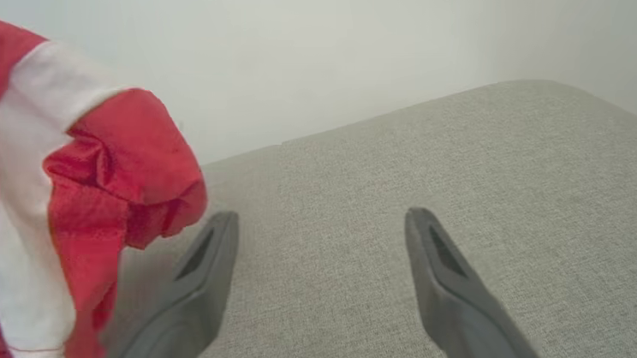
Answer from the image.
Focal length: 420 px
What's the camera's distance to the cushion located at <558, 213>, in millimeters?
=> 269 millimeters
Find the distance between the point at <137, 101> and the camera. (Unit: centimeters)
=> 22.1 centimeters
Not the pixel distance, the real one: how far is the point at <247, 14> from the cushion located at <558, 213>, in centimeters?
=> 44.7 centimeters
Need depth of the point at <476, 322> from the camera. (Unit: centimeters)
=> 7.3 centimeters
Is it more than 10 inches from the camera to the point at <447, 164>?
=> Yes
